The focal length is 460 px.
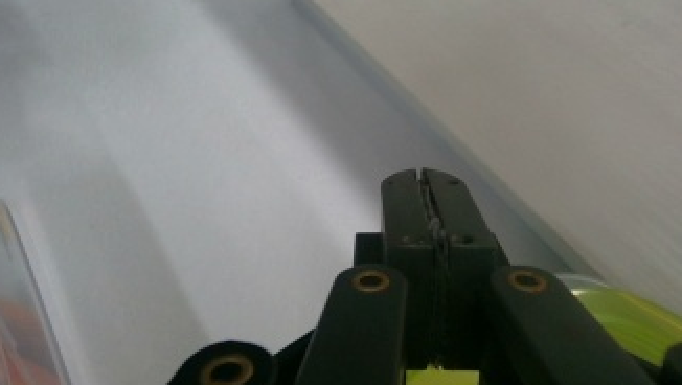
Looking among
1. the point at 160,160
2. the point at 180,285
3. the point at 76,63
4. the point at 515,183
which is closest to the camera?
the point at 515,183

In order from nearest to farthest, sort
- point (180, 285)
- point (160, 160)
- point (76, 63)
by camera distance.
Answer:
point (180, 285) < point (160, 160) < point (76, 63)

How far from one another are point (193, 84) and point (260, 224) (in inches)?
3.34

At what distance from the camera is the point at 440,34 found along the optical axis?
0.637 feet

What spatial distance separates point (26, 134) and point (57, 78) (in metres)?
0.034

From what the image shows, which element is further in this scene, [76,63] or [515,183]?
[76,63]

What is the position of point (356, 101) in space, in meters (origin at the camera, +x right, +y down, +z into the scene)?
(0.007, -0.041, 0.203)

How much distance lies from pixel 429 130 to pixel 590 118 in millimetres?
63

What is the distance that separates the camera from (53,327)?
178 millimetres

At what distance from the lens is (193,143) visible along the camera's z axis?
0.679 feet

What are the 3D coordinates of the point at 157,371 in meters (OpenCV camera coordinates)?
(-0.063, 0.062, 0.164)

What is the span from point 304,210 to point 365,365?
130mm

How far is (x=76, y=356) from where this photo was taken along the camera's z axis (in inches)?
6.74

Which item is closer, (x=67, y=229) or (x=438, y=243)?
(x=438, y=243)

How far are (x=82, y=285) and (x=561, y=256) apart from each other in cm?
17.8

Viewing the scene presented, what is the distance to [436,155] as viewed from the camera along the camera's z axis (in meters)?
0.184

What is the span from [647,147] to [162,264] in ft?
0.616

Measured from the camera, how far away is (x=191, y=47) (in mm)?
235

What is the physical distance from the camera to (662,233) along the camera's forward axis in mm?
142

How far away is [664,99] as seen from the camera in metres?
0.164

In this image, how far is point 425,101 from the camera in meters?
0.179

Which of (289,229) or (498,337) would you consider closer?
(498,337)

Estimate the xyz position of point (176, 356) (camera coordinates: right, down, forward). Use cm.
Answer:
(-5.7, 5.7, 16.5)
